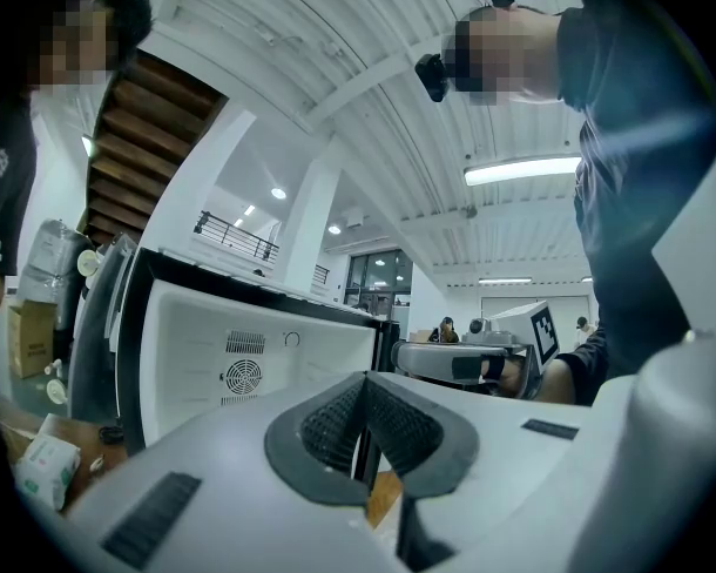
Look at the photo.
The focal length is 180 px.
[request] Depth of point (479, 271) from the viewer in cm? Tell me briefly.
[reply] Estimated at 348 cm.
[request] Estimate the distance that separates point (479, 271) and point (336, 148). Answer in cm. Tell me briefly.
[reply] About 368 cm, straight-line.
[request] Depth reading at point (243, 359) in cm? Tell me briefly.
[reply] Roughly 34 cm from the viewpoint.
[request] I need to know: is point (313, 230) over 50 cm from the camera? Answer yes or no.
[reply] yes
[request] Compute the depth of point (454, 217) in camera coordinates. Answer in cm. Tell me briefly.
[reply] Around 216 cm.
